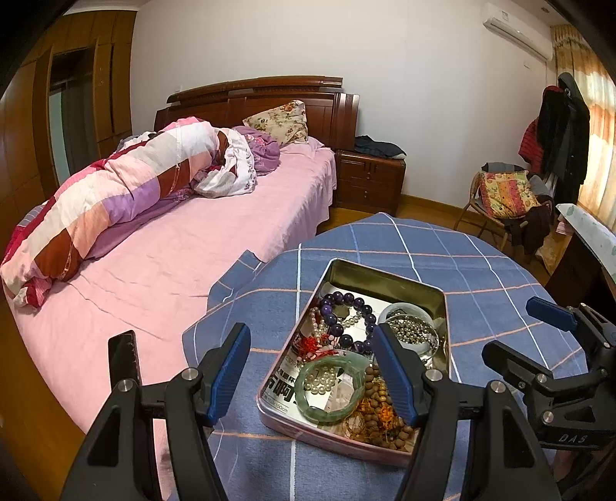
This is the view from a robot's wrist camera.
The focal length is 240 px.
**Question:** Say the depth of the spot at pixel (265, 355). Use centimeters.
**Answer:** approx. 21.7 centimetres

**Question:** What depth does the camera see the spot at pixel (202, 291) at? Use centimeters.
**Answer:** approx. 47.3 centimetres

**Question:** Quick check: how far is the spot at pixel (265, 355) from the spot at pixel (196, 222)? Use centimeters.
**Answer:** approx. 62.2 centimetres

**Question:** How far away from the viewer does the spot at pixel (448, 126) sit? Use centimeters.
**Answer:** approx. 152.5 centimetres

